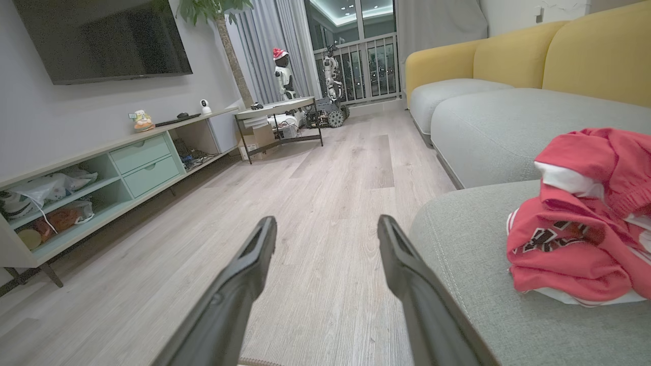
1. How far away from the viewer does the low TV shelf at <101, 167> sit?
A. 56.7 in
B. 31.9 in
A
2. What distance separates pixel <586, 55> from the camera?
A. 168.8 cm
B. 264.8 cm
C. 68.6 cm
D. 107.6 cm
D
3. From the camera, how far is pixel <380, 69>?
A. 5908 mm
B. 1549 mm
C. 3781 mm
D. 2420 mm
C
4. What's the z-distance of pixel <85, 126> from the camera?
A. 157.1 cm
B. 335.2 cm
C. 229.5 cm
A
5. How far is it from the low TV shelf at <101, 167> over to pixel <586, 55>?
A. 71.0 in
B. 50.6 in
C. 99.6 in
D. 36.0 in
C
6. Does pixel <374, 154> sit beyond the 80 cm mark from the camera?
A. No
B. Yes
B
